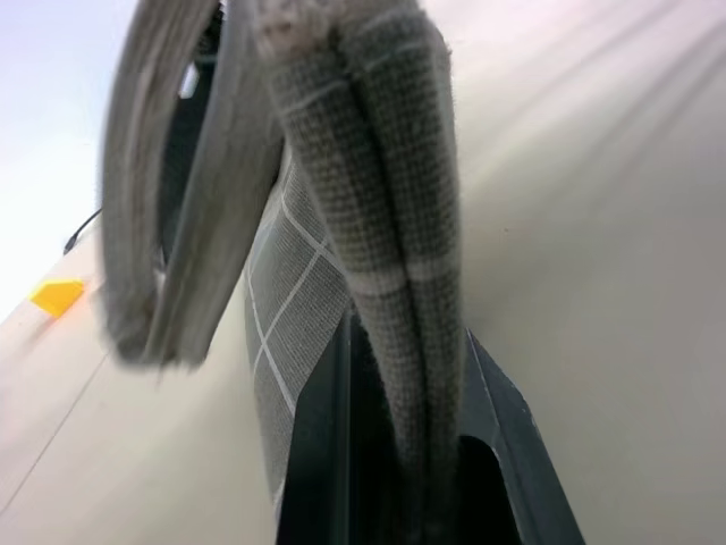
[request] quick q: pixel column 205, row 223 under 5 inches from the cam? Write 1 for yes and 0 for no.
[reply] 1
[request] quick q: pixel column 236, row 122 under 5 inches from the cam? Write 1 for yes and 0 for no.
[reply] 1
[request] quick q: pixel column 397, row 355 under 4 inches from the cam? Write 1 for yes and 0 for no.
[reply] 1
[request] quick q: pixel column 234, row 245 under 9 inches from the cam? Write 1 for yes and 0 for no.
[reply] 1
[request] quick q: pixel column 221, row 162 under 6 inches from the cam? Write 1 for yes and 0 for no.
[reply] 1
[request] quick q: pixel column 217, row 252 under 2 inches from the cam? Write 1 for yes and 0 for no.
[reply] 0
